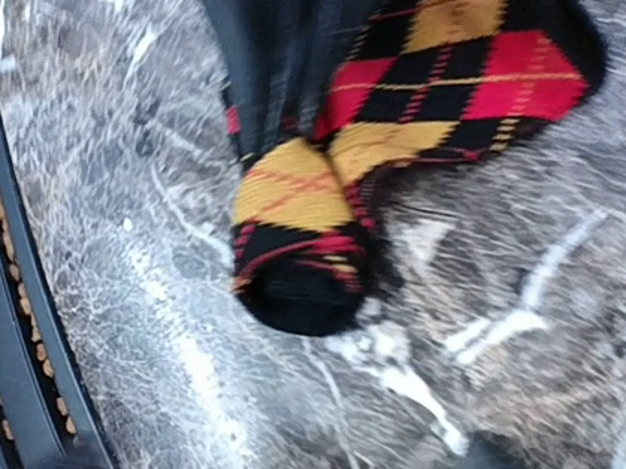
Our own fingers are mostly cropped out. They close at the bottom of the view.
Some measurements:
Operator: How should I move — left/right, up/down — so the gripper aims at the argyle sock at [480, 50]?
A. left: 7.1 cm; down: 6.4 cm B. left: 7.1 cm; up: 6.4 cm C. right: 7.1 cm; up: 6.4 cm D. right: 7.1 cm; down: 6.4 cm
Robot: C
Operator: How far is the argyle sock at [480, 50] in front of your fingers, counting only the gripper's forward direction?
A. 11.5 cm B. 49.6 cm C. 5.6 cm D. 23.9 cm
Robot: A
